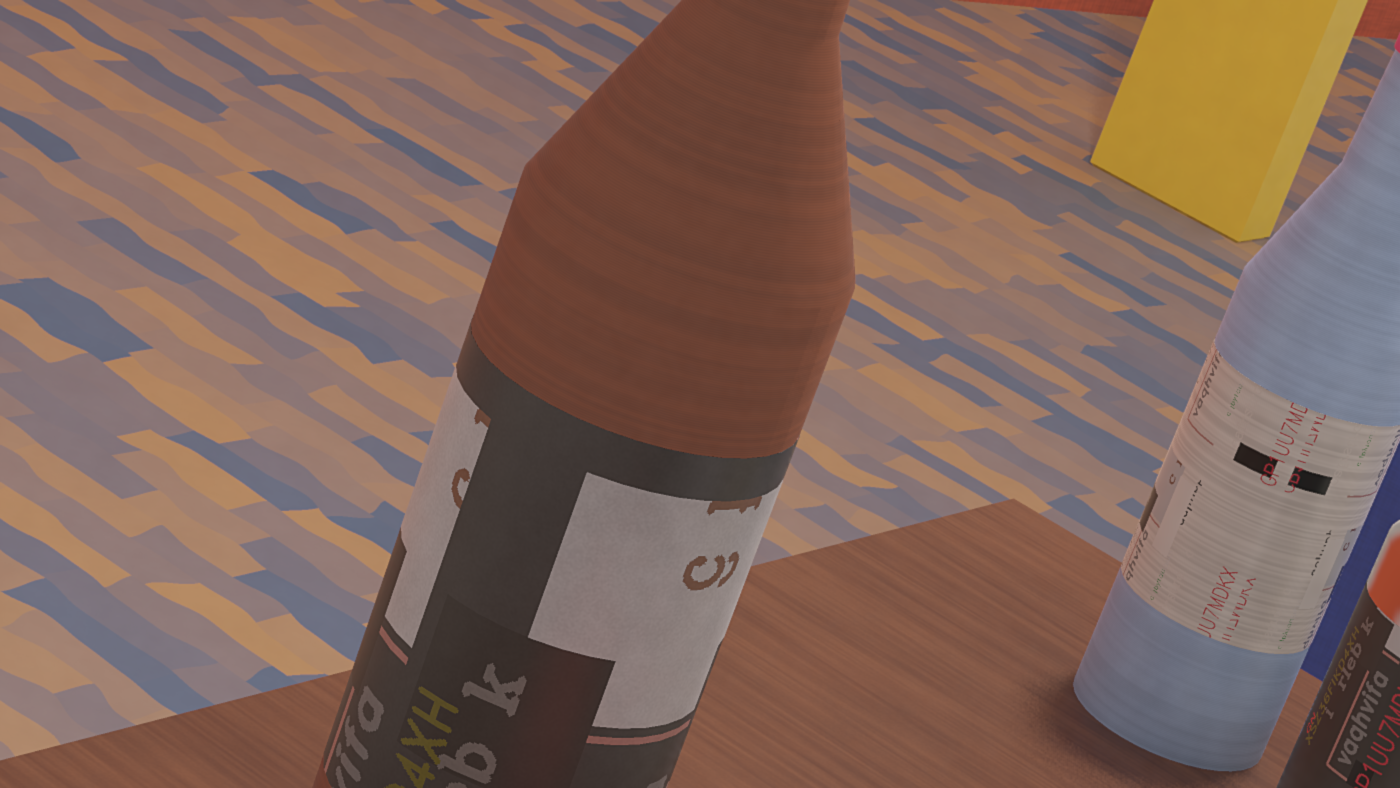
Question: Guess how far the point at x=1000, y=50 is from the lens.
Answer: 4.68 meters

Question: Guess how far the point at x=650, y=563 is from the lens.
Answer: 0.86 meters

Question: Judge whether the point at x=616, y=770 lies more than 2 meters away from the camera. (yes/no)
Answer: no

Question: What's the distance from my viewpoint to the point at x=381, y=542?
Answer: 2.85 meters

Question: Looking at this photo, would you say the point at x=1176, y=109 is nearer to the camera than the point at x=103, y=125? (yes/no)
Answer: no

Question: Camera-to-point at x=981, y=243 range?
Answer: 3.97 meters

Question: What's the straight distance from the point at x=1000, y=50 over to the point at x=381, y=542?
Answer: 1.98 meters

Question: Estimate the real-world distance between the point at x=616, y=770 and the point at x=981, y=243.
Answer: 3.11 meters

